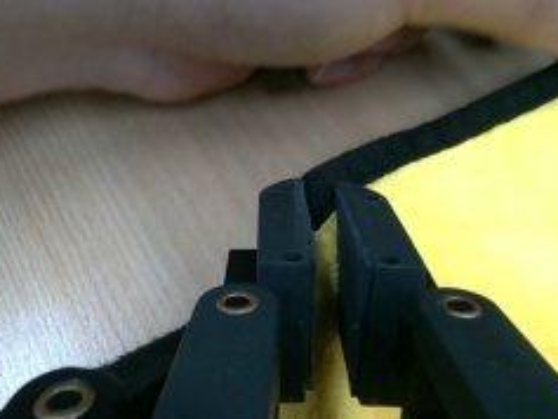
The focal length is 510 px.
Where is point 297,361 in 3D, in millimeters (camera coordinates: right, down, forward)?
(3, 24, 80)

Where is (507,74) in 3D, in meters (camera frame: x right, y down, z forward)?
(0.086, -0.051, 0.191)

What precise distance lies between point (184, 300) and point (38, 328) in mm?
38

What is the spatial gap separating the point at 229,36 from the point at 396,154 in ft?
0.19

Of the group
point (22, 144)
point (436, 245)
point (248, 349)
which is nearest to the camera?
point (248, 349)

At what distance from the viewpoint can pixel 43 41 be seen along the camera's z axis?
0.14 metres

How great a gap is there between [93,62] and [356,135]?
0.283 ft

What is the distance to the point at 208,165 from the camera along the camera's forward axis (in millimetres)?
162

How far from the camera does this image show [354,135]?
0.17 metres

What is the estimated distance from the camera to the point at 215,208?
154mm

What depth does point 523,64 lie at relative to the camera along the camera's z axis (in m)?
0.19

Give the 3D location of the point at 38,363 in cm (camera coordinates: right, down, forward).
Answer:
(-6.1, 3.9, 12.9)

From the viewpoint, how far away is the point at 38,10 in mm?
130

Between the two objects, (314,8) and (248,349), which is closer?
(248,349)

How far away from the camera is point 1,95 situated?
155mm

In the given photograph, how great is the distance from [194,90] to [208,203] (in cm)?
3.9

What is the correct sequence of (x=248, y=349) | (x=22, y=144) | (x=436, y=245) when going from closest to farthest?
(x=248, y=349) < (x=436, y=245) < (x=22, y=144)

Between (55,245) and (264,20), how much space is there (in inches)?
3.36

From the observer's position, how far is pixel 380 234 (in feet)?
0.27

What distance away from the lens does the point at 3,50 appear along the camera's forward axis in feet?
0.46

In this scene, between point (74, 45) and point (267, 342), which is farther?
point (74, 45)

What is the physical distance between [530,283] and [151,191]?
107mm

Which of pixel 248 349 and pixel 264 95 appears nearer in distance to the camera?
pixel 248 349
